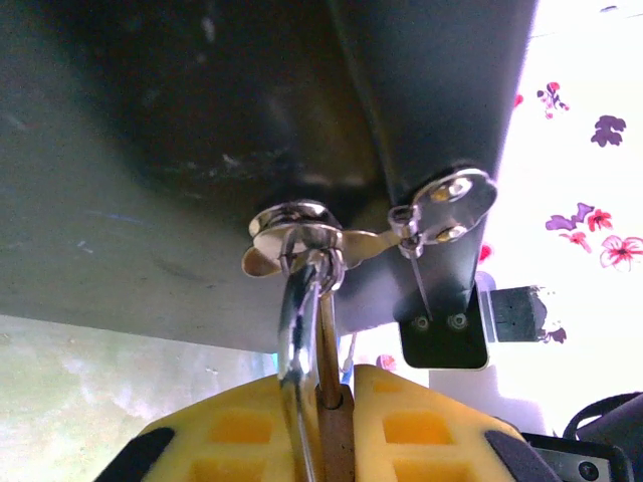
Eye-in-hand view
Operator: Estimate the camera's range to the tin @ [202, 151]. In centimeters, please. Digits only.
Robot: 5.7
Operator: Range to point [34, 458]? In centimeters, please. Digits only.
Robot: 10.8
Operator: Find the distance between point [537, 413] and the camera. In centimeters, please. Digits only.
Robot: 55.5
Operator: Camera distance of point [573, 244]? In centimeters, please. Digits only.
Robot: 59.6
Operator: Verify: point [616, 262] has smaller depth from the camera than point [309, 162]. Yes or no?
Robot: no
